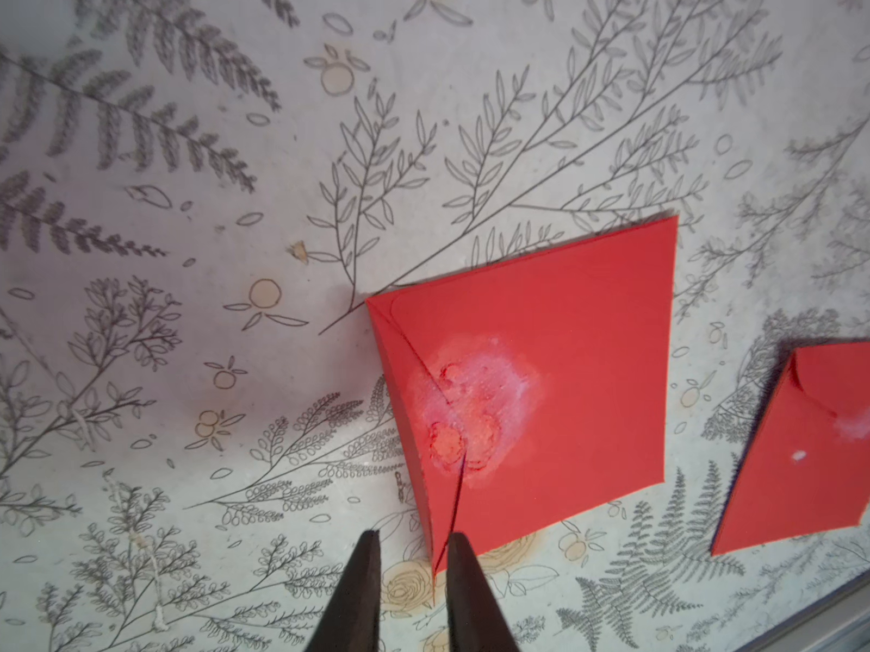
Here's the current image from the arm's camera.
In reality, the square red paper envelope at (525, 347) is eleven centimetres wide.
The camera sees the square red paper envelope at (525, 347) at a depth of twelve centimetres.
